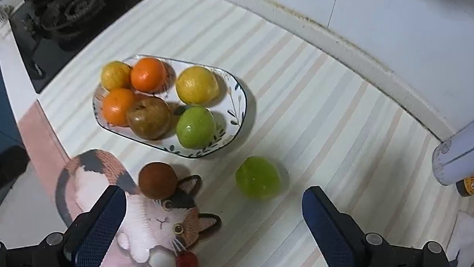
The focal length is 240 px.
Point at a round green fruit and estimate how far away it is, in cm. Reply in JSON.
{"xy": [257, 177], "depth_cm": 29.6}
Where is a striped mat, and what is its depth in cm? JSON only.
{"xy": [332, 130], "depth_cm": 35.6}
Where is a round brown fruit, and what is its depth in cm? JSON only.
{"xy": [158, 180], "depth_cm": 31.2}
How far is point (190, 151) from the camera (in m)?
0.351
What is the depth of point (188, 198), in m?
0.344
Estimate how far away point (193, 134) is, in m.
0.329
